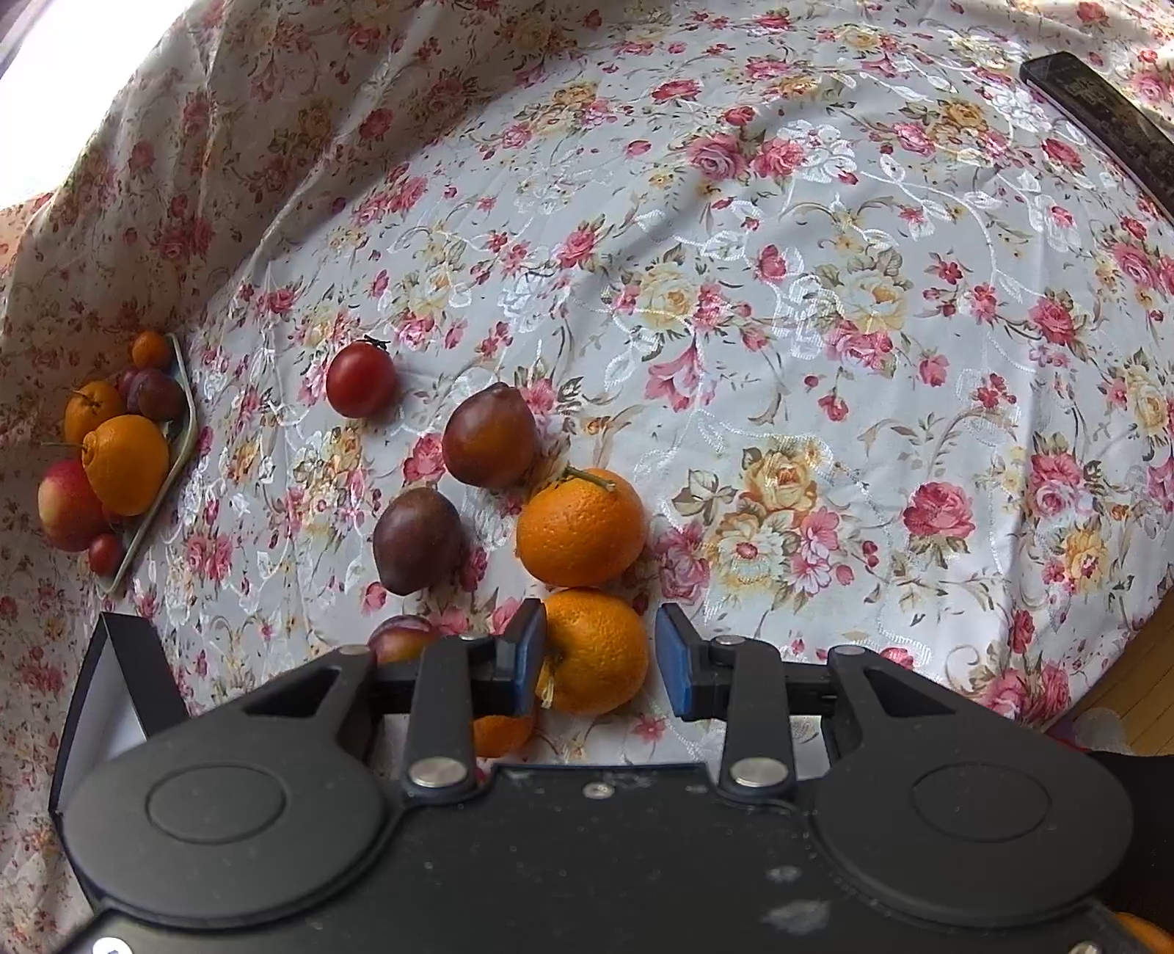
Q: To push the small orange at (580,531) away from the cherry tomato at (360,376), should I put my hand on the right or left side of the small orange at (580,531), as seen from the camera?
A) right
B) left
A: B
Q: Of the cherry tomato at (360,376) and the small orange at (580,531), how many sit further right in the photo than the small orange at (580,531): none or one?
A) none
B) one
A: A
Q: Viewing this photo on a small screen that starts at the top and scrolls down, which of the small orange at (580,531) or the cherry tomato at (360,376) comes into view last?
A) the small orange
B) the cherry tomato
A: A
